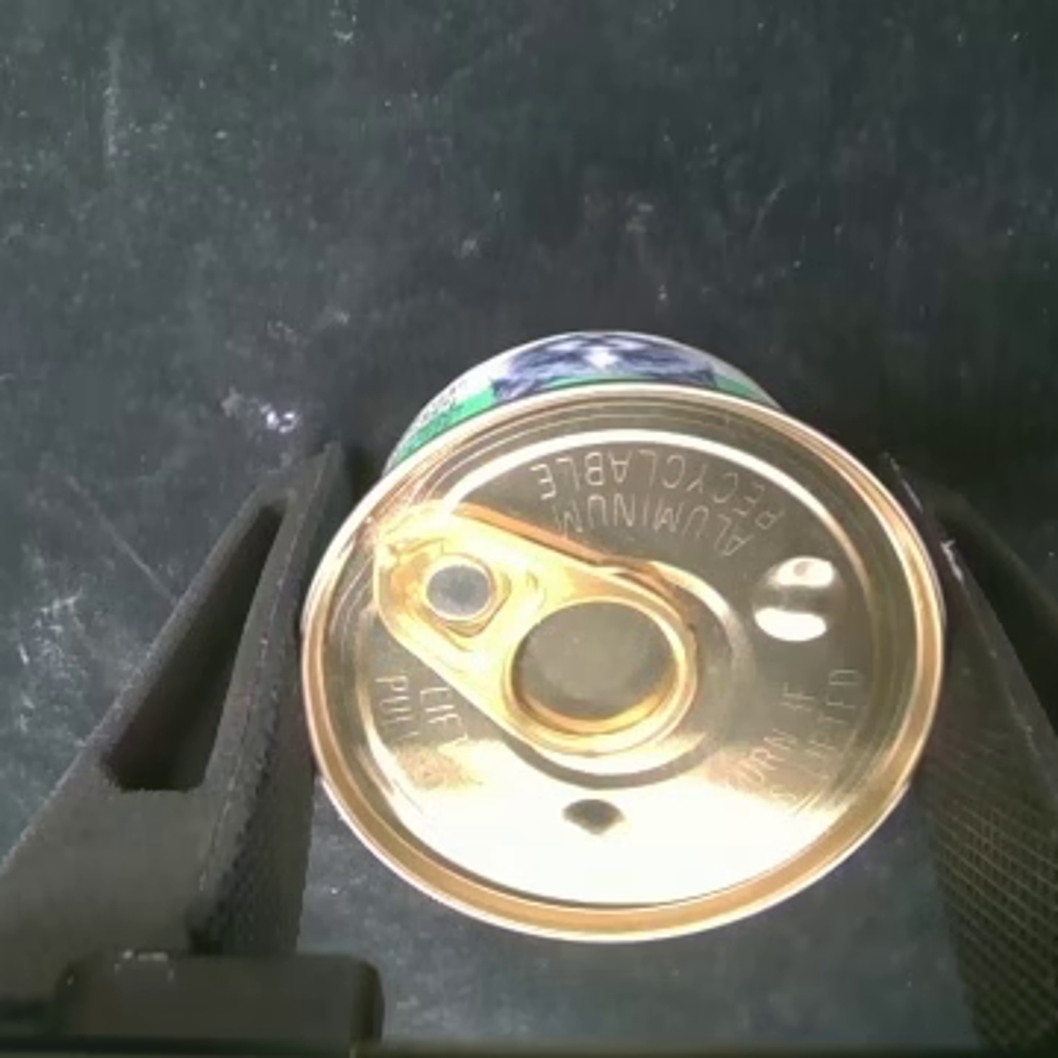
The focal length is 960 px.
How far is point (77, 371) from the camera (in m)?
0.12
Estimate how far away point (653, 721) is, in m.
0.11
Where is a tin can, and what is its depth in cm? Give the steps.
Pixel: (627, 603)
Opposite edges: (374, 491), (875, 830)
Size in pixels = √((875 − 374)² + (830 − 491)²) = 605 px
True size ≈ 6.9 cm
Depth = focal length × true size ÷ size in pixels = 960 × 6.9 ÷ 605 = 10.9 cm
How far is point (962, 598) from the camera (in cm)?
10.2
